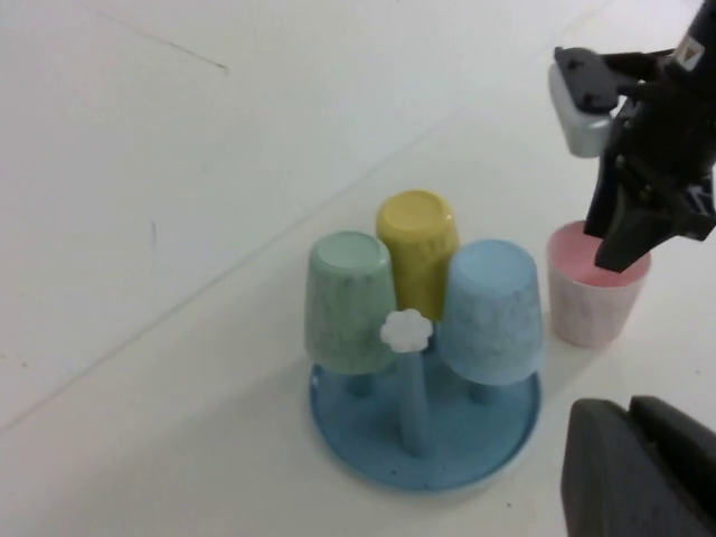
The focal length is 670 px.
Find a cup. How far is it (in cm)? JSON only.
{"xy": [593, 308], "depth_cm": 54.0}
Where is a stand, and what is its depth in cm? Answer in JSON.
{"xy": [336, 416], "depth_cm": 56.3}
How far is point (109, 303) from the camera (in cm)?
61.5
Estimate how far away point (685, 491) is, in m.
0.08
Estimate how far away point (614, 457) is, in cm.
8.9
